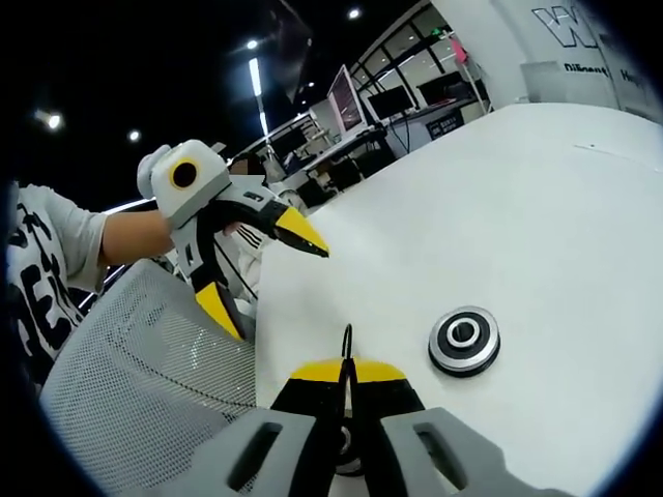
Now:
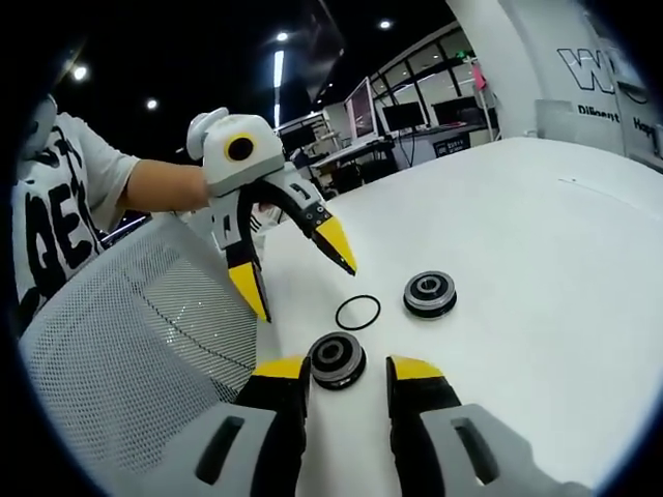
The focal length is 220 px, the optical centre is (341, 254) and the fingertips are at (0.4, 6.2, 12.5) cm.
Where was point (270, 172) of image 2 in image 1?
[221, 190]
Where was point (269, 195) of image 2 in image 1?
[227, 212]
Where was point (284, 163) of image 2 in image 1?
[232, 178]
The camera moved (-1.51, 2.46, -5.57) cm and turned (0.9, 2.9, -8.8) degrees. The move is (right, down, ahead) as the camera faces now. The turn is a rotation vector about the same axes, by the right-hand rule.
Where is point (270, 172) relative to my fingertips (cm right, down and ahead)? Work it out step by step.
In image 1: (221, 190)
Lens distortion: too large to triangulate
Depth ≈ 19.8 cm
Right of the camera ≈ -6.9 cm
Down from the camera ≈ -8.0 cm
Offset = (right, down, depth) − fingertips = (-6.9, -8.0, 19.8) − (0.4, 6.2, 12.5) = (-7.3, -14.2, 7.3) cm
Between the fingers? no
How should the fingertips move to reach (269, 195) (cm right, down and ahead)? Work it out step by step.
In image 1: (227, 212)
Lens distortion: large, but it mostly cancels out here
With the camera's turn undone = (227, 212) rotated by (-0.9, -2.9, 8.8) degrees = (221, 196)
Parallax in x = 221 − 269 = -48 px
Pixels from centre = 221 − 341 = -120 px
Depth = (focal length × move right − pixels from centre × move ahead) / parallax = (220 × (-1.51) − (-120) × (-5.57)) / (-48) = (-332.2 − 668.4) / (-48) = -1000.6 / (-48) = 20.8 cm
Right of the camera ≈ -7.2 cm
Down from the camera ≈ -6.0 cm
Offset = (right, down, depth) − fingertips = (-7.2, -6.0, 20.8) − (0.4, 6.2, 12.5) = (-7.6, -12.2, 8.3) cm
Between the fingers? no
